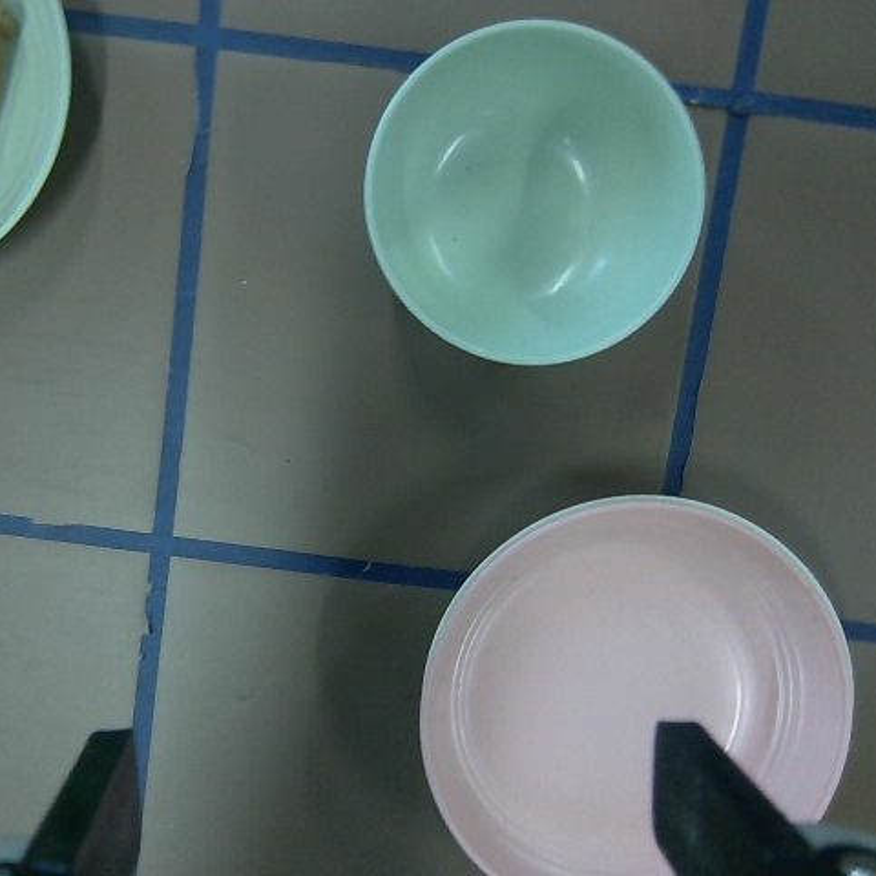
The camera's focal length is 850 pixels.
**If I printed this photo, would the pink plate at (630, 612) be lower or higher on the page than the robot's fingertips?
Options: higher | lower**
higher

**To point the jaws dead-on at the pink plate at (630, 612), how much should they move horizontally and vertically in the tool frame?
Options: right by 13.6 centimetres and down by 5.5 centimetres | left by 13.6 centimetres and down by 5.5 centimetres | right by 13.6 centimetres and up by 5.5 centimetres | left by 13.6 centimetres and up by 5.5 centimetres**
right by 13.6 centimetres and down by 5.5 centimetres

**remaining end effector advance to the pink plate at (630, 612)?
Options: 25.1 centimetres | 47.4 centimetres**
25.1 centimetres

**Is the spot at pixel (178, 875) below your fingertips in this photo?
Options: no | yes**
yes

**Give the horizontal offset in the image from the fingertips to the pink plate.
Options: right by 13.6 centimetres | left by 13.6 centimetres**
right by 13.6 centimetres

